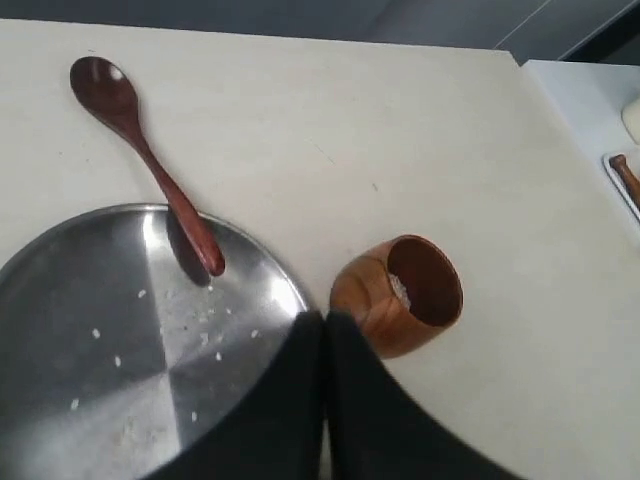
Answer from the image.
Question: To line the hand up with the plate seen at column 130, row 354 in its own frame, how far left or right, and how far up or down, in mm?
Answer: 106 millimeters to the left and 96 millimeters down

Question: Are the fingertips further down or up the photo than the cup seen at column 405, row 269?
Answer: down

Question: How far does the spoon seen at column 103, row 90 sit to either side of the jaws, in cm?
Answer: 14.8 centimeters to the left

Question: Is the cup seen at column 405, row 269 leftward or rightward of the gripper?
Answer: right

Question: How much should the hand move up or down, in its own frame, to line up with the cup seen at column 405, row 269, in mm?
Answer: 92 millimeters down

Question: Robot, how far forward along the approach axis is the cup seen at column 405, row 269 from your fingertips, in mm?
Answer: about 228 millimeters

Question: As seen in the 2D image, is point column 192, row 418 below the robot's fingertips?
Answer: yes

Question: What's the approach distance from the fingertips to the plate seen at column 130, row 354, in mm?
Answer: about 131 millimeters

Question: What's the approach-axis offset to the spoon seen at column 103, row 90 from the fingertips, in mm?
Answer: about 246 millimeters

